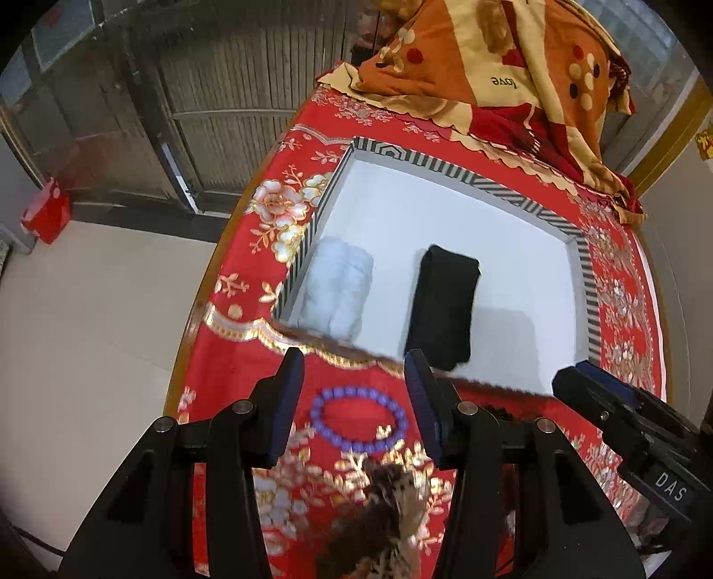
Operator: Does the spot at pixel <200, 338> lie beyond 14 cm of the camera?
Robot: yes
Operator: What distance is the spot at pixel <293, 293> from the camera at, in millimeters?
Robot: 224 mm
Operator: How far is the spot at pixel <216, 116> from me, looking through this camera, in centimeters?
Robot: 70.8 cm
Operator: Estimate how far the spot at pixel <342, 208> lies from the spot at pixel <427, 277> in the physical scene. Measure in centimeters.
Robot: 11.6 cm
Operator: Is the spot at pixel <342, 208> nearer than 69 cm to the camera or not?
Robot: yes
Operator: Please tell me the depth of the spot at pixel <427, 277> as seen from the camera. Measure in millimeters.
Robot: 228 mm
